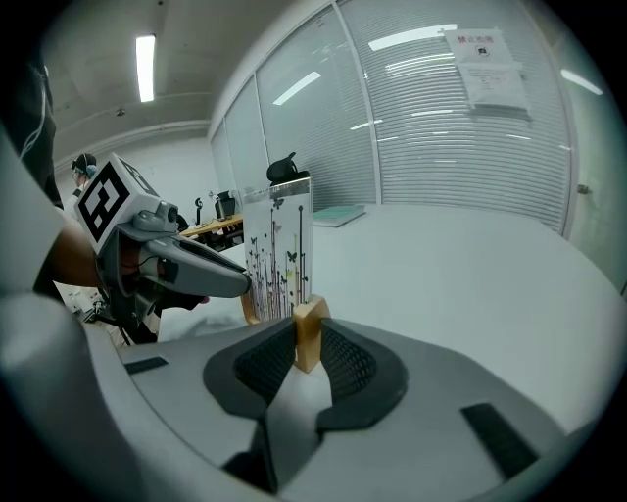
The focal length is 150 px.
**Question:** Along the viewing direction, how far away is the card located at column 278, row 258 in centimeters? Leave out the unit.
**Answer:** 12.3

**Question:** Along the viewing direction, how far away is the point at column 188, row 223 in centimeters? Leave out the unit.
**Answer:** 274.7

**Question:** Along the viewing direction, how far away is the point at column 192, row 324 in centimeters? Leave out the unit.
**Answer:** 17.6

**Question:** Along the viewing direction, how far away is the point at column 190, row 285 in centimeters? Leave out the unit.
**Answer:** 11.0

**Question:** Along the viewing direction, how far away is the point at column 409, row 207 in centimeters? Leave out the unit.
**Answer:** 63.3

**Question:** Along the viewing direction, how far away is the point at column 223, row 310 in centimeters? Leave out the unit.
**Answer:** 20.2

